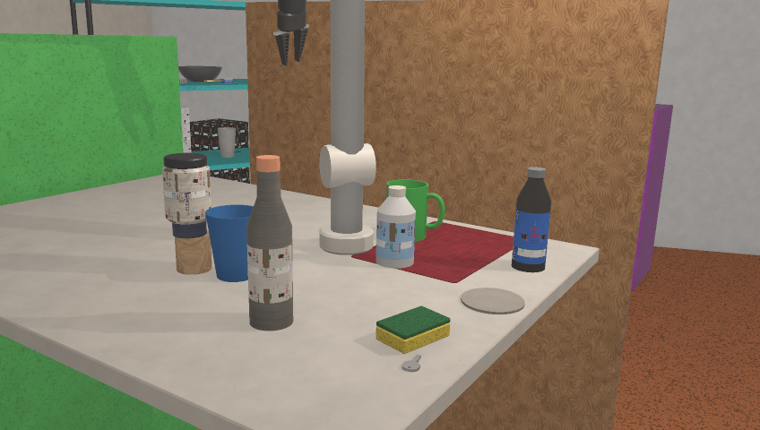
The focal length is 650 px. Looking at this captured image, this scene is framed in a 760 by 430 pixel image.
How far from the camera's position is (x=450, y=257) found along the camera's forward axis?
3.900ft

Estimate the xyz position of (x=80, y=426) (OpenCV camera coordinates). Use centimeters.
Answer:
(-79.6, 56.3, 173.7)

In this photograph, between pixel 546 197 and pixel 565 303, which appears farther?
pixel 565 303

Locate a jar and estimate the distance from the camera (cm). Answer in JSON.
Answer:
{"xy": [186, 187], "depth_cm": 102.9}

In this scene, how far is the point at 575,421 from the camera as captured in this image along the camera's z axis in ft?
5.591

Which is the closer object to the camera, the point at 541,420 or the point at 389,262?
the point at 389,262

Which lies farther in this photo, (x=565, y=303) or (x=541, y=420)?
(x=541, y=420)

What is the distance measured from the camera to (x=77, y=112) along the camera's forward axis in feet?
5.206

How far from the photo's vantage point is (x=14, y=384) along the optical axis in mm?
1564

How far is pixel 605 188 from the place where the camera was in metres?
1.538

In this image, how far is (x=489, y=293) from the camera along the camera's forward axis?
1.018m

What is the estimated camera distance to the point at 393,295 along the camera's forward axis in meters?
1.012

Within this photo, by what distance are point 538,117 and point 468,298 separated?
2.435 feet

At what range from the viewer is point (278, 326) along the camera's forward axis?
0.880 m

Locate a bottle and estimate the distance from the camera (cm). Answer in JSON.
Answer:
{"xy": [395, 230], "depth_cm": 110.8}

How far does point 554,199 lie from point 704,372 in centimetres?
164.9

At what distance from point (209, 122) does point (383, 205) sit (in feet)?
11.327

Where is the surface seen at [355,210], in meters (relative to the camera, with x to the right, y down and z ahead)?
(-0.045, -0.007, 1.191)

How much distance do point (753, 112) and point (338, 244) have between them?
153.10 inches
